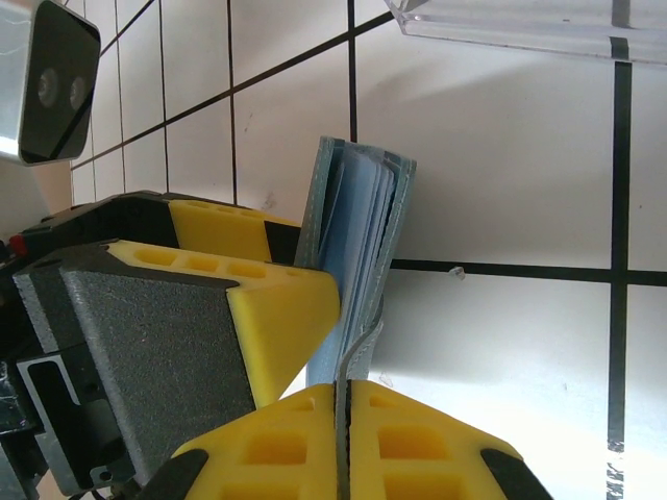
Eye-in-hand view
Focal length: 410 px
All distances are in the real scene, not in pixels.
The distance separating point <440, 205> and point <537, 243> is roughly thirty-seven millimetres.
Looking through the camera, point <27, 26> is about one hundred millimetres away.
Of the pair point <406, 404> and point <196, 368>, the one farther out is point <196, 368>.
Measured from the camera, point <537, 243> is one hundred thirty millimetres away.
When point <400, 81> and point <92, 17> are compared by camera distance, the farther is point <92, 17>.
Measured from the camera, point <440, 205> is one hundred fifty-four millimetres away.
